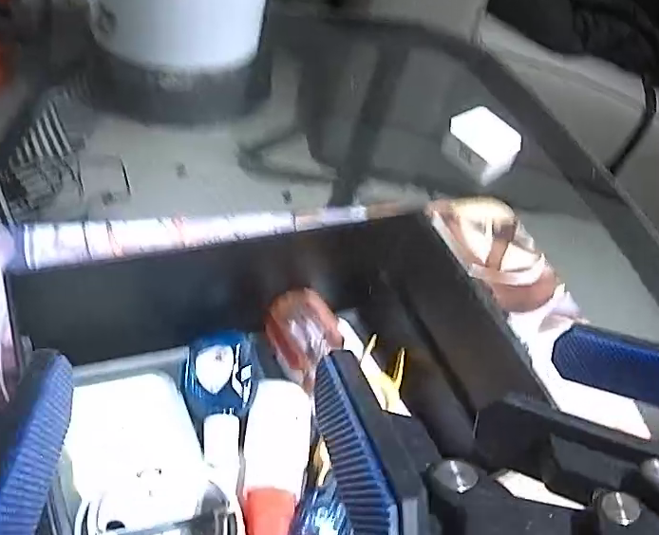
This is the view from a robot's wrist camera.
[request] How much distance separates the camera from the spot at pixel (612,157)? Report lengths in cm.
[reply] 105.7
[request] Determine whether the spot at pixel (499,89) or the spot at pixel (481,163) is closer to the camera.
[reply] spot at pixel (481,163)
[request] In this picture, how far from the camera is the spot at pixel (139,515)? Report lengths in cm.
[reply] 16.9
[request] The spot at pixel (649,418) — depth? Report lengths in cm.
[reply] 31.8
